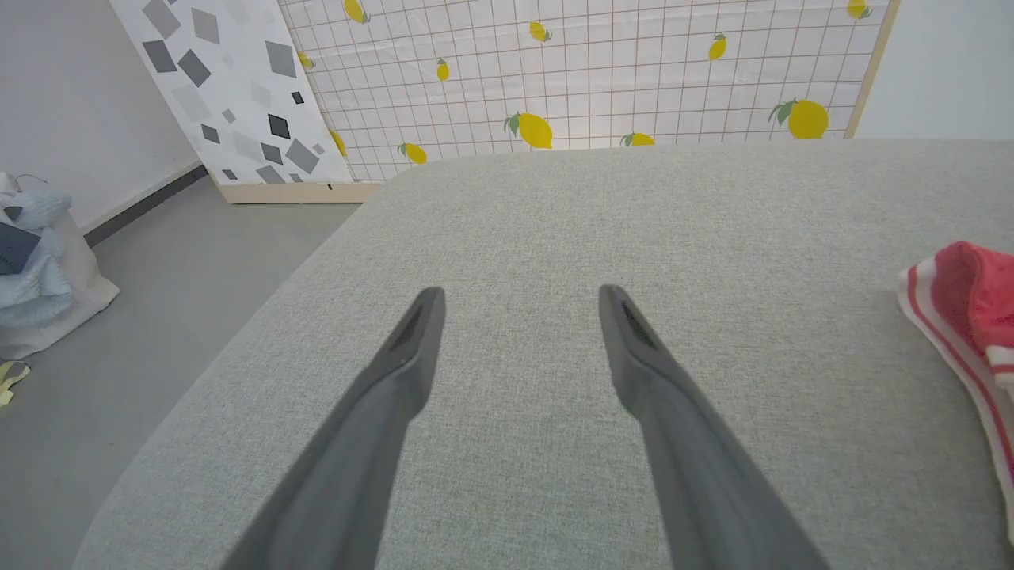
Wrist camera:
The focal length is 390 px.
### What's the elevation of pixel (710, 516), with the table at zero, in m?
0.118 meters.

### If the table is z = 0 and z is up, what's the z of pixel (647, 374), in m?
0.114 meters.

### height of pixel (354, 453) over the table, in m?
0.124 meters.

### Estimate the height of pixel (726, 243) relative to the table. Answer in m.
0.000 meters.

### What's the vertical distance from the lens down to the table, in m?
0.184 meters.

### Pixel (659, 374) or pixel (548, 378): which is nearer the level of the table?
Pixel (548, 378).

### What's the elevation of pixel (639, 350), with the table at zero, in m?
0.113 meters.

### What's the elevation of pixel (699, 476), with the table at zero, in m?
0.117 meters.

